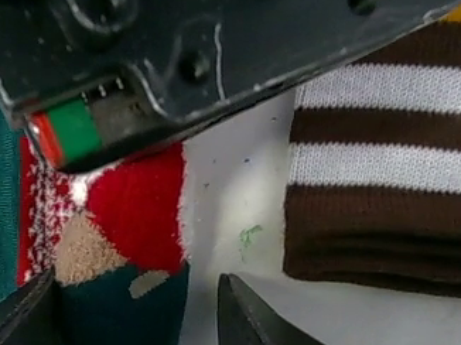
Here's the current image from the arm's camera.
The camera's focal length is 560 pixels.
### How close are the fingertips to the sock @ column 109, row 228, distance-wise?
26 mm.

